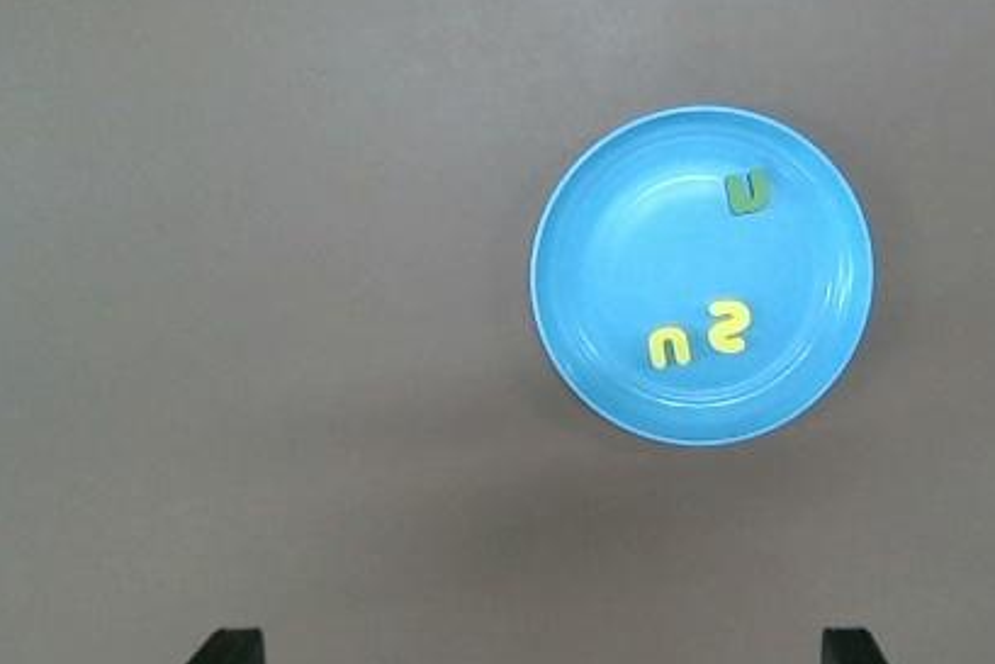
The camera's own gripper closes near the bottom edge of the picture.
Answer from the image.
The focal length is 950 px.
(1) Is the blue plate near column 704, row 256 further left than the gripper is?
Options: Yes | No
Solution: No
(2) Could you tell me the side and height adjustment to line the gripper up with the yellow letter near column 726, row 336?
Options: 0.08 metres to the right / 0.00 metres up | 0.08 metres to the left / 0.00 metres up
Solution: 0.08 metres to the right / 0.00 metres up
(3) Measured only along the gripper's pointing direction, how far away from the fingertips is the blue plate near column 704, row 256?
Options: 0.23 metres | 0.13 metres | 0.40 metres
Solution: 0.40 metres
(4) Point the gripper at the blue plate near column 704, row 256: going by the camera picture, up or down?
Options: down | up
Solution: up
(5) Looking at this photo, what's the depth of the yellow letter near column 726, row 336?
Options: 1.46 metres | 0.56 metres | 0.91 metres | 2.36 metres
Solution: 0.56 metres
